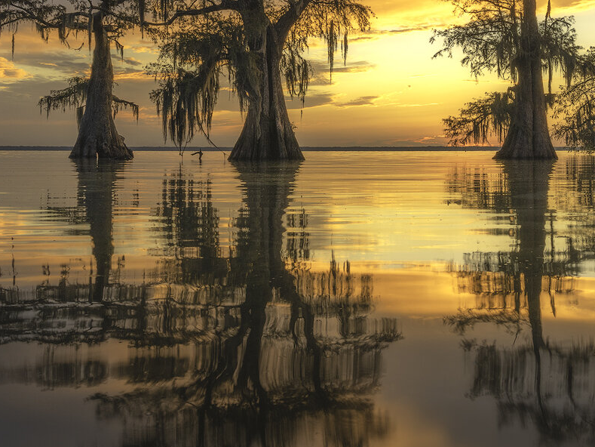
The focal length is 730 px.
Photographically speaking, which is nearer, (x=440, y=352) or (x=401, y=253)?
(x=440, y=352)

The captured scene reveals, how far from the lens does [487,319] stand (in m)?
2.19

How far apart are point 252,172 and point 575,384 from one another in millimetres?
13730

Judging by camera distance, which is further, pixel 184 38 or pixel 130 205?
pixel 184 38

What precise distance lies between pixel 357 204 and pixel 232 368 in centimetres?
516

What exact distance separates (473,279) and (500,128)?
39.1 m

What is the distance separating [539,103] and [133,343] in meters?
24.2

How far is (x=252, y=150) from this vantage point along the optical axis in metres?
21.8

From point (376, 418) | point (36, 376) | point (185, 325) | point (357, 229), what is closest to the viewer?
point (376, 418)

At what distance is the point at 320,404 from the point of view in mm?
1558

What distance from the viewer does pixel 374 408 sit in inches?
59.8

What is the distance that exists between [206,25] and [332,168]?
7036mm

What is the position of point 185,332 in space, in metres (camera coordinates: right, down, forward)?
(-0.30, 0.29, 2.17)

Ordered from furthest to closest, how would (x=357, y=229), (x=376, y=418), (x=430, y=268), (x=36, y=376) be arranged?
(x=357, y=229)
(x=430, y=268)
(x=36, y=376)
(x=376, y=418)

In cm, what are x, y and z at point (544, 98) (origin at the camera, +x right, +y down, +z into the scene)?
(898, -451, 2530)

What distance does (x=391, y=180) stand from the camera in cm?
1197

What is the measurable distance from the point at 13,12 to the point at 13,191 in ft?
56.3

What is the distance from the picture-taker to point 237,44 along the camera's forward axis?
2179 centimetres

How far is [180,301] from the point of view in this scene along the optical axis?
261cm

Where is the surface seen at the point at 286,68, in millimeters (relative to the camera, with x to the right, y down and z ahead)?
(-349, -5147, 24073)

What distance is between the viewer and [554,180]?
36.9 feet

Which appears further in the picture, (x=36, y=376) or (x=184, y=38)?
(x=184, y=38)

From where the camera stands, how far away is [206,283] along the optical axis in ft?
9.64
